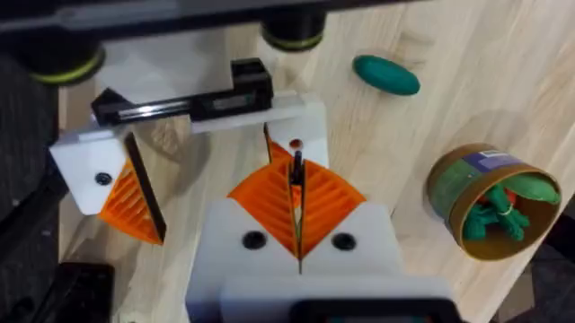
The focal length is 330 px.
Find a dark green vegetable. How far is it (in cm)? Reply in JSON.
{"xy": [386, 74], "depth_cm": 38.1}
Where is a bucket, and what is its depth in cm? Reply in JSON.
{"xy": [490, 202], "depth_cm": 44.4}
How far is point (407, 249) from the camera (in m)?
0.540
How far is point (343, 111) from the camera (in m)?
0.419
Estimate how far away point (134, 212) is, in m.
0.239
